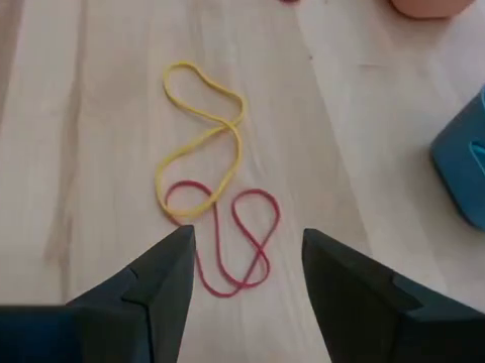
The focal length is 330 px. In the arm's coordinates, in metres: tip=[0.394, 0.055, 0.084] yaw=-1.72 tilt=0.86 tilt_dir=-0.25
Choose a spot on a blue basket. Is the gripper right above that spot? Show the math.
Blue basket: pixel (483, 155)
Where the gripper would land: (223, 288)
Gap right in the image ≈ 0.169 m
Gap up in the image ≈ 0.082 m
Image right, in the arm's axes = (cos(yaw), sin(yaw)) = (cos(-1.72), sin(-1.72)) = (-0.149, -0.989)
Image up, in the arm's axes = (-sin(yaw), cos(yaw)) = (0.989, -0.149)
Move = gap right × image right + gap up × image up = 0.169 × (-0.149, -0.989) + 0.082 × (0.989, -0.149) = (0.056, -0.179) m
Target = tip + move = (0.394, 0.055) + (0.056, -0.179) = (0.450, -0.124) m
Distance to move = √(0.056² + (-0.179)²) = 0.188 m
Lined up (within 0.02 m)? 0.188 ≥ 0.02, so no
